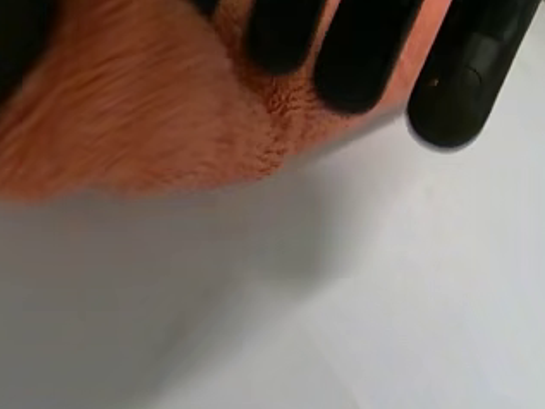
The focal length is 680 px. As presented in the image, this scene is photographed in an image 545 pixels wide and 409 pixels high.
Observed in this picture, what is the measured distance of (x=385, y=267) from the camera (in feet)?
0.581

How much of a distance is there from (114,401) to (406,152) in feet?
0.468

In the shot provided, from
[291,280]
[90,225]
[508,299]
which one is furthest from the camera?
[508,299]

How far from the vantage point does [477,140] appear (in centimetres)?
26.8

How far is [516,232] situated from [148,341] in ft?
0.521

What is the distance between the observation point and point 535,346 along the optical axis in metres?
0.198

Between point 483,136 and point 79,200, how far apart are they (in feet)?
0.632

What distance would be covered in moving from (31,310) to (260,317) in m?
0.048

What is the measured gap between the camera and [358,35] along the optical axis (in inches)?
5.09

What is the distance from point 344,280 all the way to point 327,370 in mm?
27

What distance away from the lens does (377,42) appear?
129 millimetres

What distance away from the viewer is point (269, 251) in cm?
15.3

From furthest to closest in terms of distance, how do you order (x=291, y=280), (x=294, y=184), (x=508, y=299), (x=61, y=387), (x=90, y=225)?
(x=508, y=299), (x=294, y=184), (x=291, y=280), (x=90, y=225), (x=61, y=387)

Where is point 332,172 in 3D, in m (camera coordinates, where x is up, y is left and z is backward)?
(0.009, -0.016, -0.189)

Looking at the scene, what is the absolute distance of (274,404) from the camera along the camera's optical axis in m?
0.128

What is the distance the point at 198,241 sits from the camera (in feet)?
0.462

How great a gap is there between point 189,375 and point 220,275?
0.025 metres

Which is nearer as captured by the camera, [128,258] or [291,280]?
[128,258]

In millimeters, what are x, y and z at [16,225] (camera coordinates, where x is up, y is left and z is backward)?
(-4, 44, -115)

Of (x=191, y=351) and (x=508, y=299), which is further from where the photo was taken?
(x=508, y=299)

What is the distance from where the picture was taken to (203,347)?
125 millimetres

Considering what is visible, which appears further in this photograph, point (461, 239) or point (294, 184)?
point (461, 239)

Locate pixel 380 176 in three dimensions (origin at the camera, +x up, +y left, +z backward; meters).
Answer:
(0.009, -0.032, -0.204)
